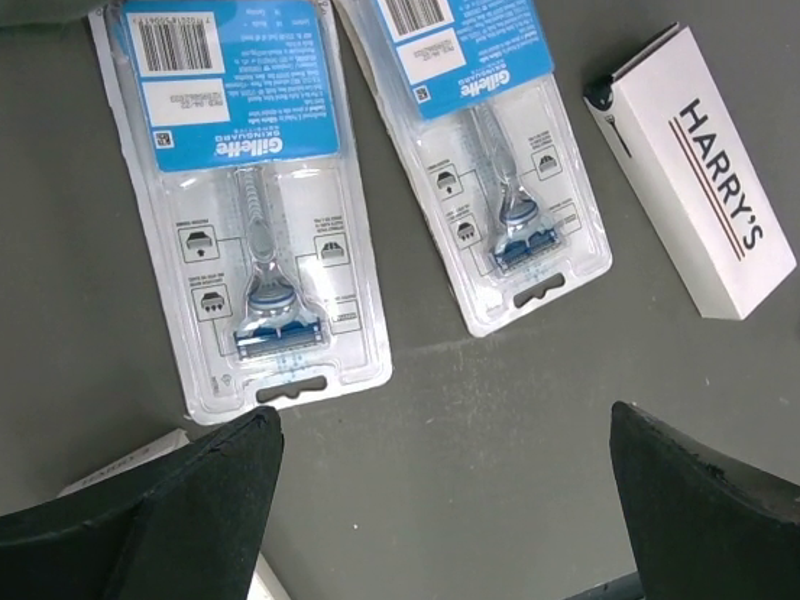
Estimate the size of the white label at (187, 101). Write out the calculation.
Real size ≈ 3.2 cm
Endpoints: (147, 104), (226, 100)
Size in the image = √((226 - 147)² + (104 - 100)²) = 79 px
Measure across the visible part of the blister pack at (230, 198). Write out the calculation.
Real size ≈ 10.3 cm
Endpoints: (141, 219), (357, 170)
Size in the image = √((357 - 141)² + (219 - 170)²) = 221 px
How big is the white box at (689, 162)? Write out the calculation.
Real size ≈ 16.6 cm
Endpoints: (634, 58), (763, 299)
Size in the image = √((763 - 634)² + (299 - 58)²) = 273 px
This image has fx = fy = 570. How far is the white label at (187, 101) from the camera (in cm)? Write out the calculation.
Distance from the camera = focal length · real size / size in the image = 570 · 3.2 / 79 = 23.1 cm
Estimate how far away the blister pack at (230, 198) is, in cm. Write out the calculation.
Distance from the camera = focal length · real size / size in the image = 570 · 10.3 / 221 = 26.6 cm
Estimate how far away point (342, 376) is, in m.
0.298
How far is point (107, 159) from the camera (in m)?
0.250
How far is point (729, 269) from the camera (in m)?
0.337
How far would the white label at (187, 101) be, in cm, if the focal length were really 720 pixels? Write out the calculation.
Distance from the camera = focal length · real size / size in the image = 720 · 3.2 / 79 = 29.2 cm
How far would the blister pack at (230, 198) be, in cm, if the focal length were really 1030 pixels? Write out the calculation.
Distance from the camera = focal length · real size / size in the image = 1030 · 10.3 / 221 = 48.0 cm
